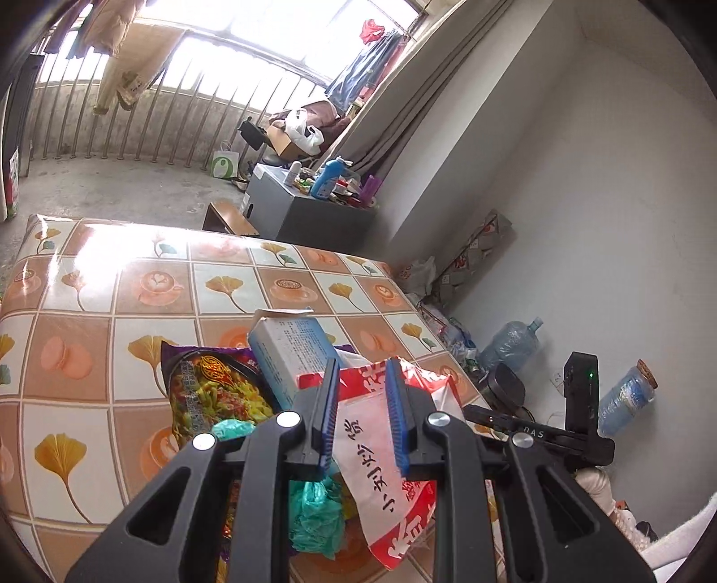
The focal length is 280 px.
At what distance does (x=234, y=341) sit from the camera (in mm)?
266

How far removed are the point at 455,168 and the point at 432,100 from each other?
431 millimetres

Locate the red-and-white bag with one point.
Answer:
[367, 452]

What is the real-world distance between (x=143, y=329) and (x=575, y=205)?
6.268 ft

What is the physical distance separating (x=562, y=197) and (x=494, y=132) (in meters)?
0.573

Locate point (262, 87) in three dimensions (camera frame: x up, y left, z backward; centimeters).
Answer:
(164.0, 74.1, -154.2)

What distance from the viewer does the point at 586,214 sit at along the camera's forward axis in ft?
3.816

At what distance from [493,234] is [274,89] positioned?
1926 millimetres

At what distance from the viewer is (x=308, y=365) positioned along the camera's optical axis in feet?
0.684

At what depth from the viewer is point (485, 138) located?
3.953 feet

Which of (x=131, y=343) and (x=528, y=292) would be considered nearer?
(x=131, y=343)

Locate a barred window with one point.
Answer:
(201, 90)

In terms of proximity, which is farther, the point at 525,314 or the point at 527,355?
the point at 525,314

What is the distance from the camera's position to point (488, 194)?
1587mm

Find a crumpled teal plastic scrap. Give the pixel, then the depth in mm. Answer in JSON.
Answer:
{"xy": [316, 511], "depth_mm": 120}

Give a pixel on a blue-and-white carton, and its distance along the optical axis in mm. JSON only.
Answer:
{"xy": [291, 350], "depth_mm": 208}

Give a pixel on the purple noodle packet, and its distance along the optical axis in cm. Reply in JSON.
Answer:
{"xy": [210, 385], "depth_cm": 17.4}

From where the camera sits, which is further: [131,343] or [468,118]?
[468,118]

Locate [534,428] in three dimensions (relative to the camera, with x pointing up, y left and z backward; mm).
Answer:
(-127, -176, -215)

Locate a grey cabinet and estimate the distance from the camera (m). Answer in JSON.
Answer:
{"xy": [309, 210], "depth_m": 1.047}

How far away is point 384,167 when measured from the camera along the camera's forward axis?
4.713 feet

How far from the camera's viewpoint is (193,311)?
0.860ft

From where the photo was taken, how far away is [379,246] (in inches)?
58.87
